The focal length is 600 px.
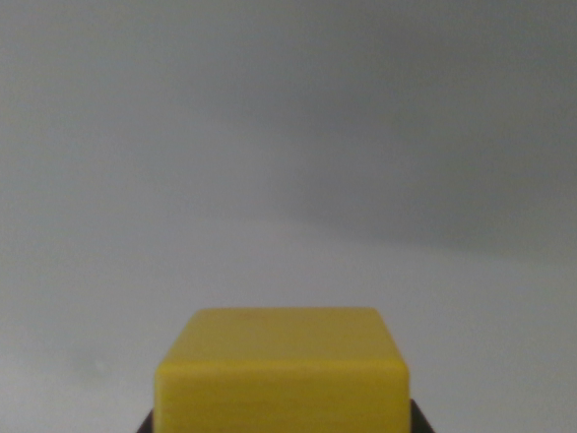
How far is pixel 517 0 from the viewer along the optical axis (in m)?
0.224

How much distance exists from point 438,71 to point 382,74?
2.1cm

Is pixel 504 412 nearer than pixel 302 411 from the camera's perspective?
No

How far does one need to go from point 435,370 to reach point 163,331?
109mm

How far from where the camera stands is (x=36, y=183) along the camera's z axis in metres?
0.238

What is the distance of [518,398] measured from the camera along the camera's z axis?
9.39 inches

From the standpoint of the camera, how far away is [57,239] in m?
0.240

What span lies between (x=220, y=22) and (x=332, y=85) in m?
0.049

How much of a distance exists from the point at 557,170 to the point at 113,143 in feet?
0.558

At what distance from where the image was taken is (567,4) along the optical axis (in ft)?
0.732

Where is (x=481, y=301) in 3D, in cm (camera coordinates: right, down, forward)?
(7.5, 3.3, 23.5)

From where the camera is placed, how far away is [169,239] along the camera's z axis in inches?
9.37

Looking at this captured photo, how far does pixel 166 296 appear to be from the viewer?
0.240 meters

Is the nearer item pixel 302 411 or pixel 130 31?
pixel 302 411

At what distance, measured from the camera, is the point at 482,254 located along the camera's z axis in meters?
0.234

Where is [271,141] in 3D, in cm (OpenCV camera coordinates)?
(-0.7, -2.9, 23.2)

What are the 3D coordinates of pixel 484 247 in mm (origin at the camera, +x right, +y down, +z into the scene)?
(76, 12, 233)

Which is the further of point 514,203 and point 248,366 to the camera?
point 514,203

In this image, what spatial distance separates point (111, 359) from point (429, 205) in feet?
0.462

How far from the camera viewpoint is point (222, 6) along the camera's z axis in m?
0.228
